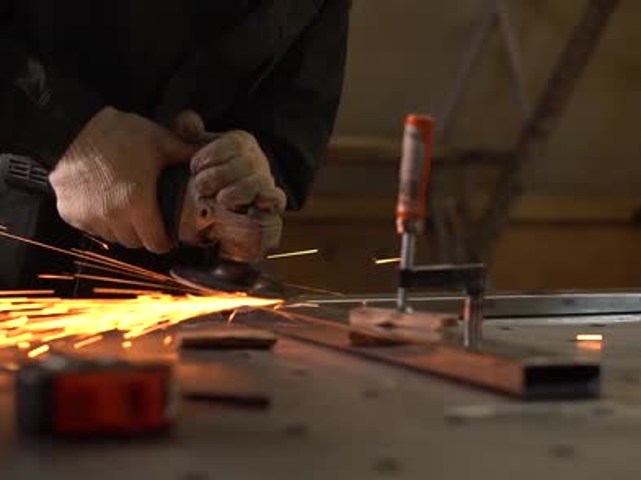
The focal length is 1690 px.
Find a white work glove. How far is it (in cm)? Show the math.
Position in the image: (118, 178)
Edges: (110, 240), (128, 113)
Apparent size = √((128 − 110)² + (240 − 113)²) = 128 px
Physical size ≈ 11.1 cm
Distance from the camera = focal length × physical size / apparent size = 1690 × 11.1 / 128 = 146.6 cm
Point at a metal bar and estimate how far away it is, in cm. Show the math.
Position in the image: (467, 363)
Edges: (242, 320), (597, 386)
Apparent size = √((597 − 242)² + (386 − 320)²) = 361 px
Physical size ≈ 25.4 cm
Distance from the camera = focal length × physical size / apparent size = 1690 × 25.4 / 361 = 118.9 cm
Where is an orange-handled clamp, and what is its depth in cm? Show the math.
Position in the image: (415, 173)
Edges: (408, 232), (419, 115)
Apparent size = √((419 − 408)² + (232 − 115)²) = 118 px
Physical size ≈ 8.9 cm
Distance from the camera = focal length × physical size / apparent size = 1690 × 8.9 / 118 = 127.5 cm
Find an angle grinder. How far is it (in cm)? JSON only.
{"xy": [176, 213], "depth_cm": 148.0}
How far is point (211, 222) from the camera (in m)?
1.487
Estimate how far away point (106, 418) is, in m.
1.048
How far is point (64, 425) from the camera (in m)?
1.047
